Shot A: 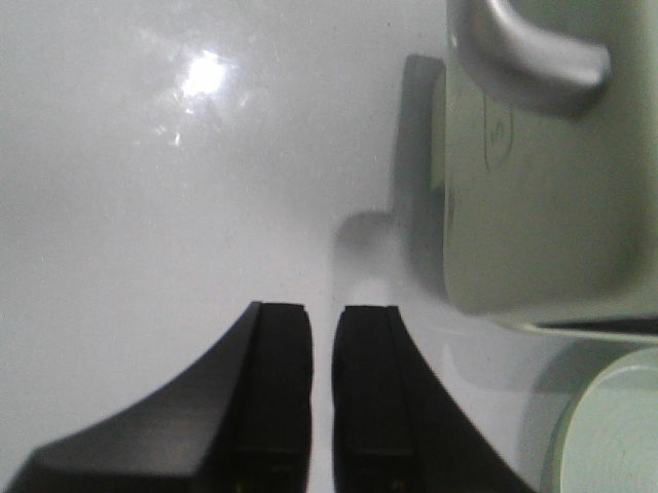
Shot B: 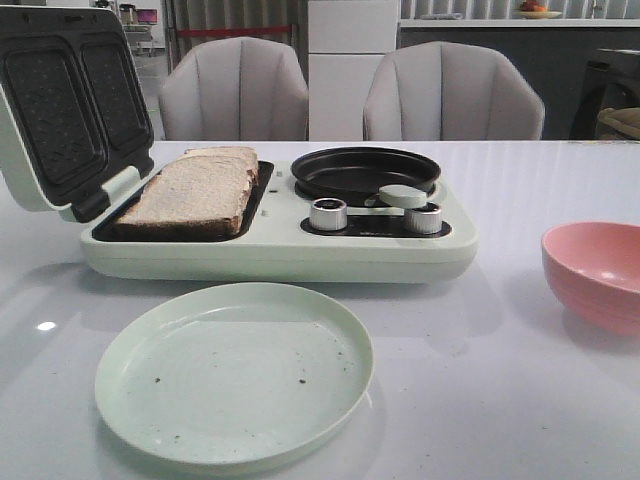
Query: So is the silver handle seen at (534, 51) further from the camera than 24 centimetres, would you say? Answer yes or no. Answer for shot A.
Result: no
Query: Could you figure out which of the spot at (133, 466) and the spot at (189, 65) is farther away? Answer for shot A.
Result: the spot at (189, 65)
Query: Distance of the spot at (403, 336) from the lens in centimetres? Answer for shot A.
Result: 10.3 centimetres
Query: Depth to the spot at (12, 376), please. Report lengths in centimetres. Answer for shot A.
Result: 28.7 centimetres
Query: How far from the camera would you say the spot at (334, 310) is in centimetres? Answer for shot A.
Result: 34.2 centimetres
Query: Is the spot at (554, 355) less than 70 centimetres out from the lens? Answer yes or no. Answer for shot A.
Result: yes
